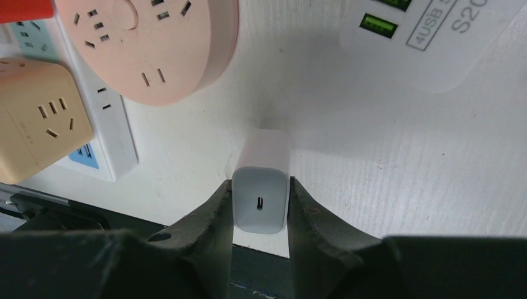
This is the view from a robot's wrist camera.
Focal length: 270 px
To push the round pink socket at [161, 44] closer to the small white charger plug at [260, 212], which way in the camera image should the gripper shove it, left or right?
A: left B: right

B

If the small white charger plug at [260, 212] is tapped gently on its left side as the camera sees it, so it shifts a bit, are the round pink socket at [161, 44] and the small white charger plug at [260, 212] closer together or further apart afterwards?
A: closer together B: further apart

B

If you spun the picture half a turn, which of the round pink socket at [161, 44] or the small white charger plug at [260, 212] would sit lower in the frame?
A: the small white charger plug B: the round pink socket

B

